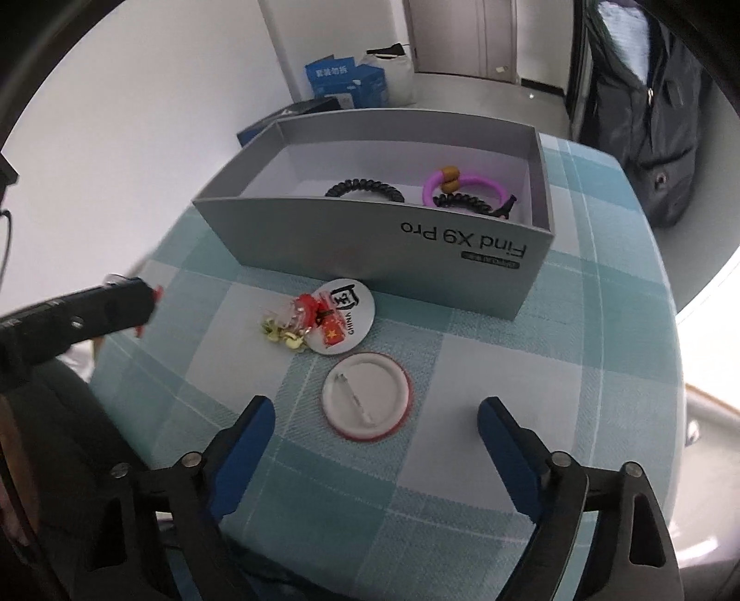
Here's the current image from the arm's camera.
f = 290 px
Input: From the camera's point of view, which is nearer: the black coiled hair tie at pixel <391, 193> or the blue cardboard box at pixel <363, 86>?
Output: the black coiled hair tie
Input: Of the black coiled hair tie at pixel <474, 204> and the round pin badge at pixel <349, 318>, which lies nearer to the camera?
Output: The round pin badge sits closer.
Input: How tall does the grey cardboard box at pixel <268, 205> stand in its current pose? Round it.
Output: It stands 6 centimeters high.
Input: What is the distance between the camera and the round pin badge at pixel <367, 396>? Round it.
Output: Roughly 13 centimeters.
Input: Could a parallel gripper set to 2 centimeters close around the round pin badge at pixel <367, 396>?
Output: No.
